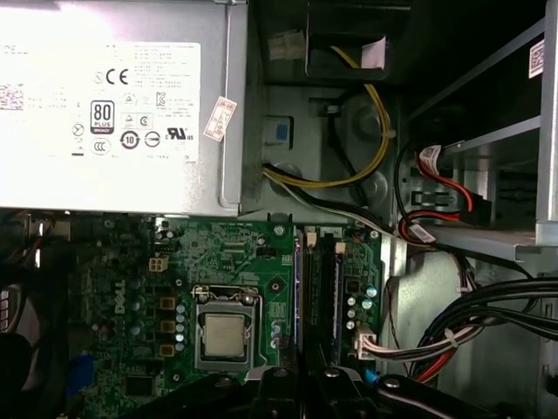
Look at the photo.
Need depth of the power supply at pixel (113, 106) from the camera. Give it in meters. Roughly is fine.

The camera is 0.12 meters from the power supply at pixel (113, 106).

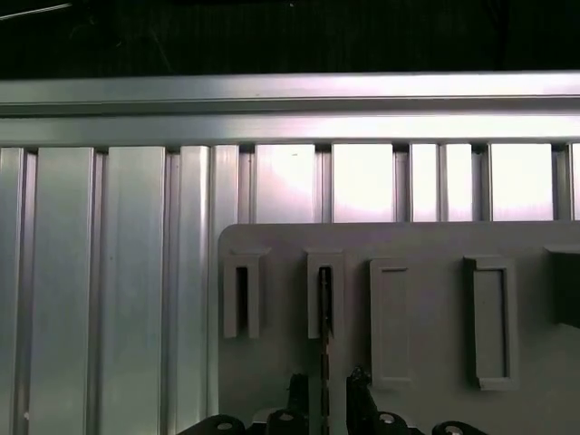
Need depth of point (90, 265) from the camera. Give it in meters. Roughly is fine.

The camera is 0.19 meters from point (90, 265).

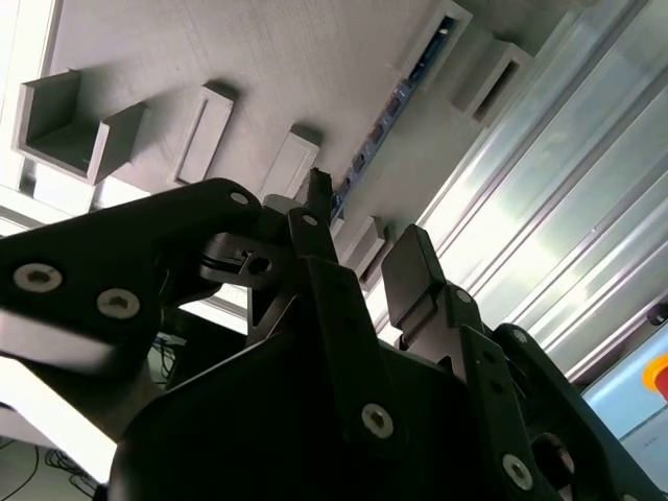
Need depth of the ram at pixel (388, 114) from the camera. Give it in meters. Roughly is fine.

The camera is 0.20 meters from the ram at pixel (388, 114).

